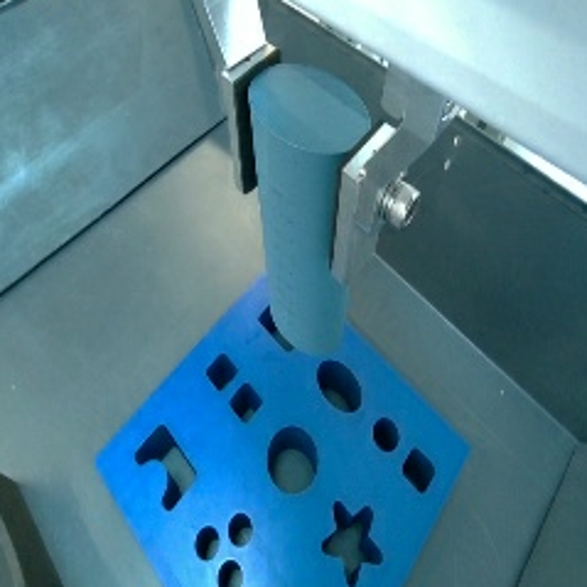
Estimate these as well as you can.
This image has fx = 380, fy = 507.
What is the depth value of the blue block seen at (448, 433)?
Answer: It's roughly 337 millimetres from the lens.
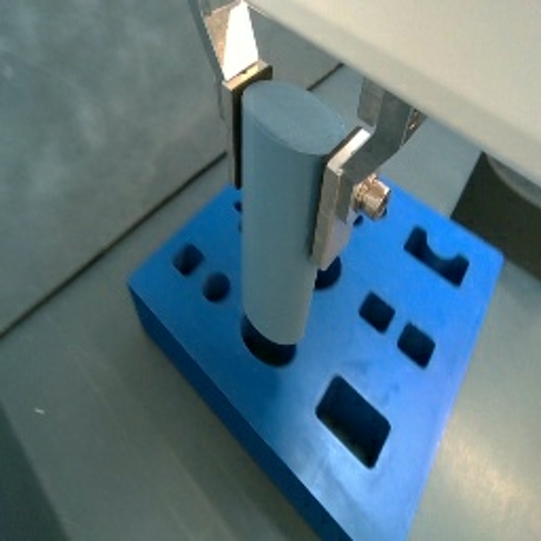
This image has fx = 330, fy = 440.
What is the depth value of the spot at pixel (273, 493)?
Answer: It's roughly 235 millimetres from the lens.
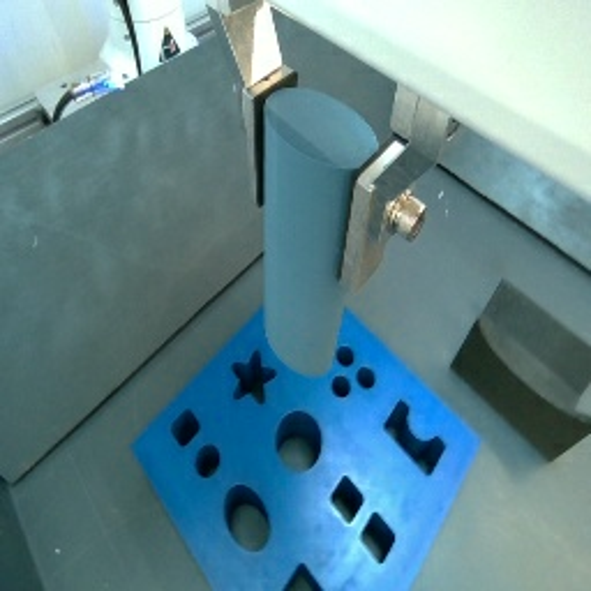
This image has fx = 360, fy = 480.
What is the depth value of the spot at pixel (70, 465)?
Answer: It's roughly 368 millimetres from the lens.
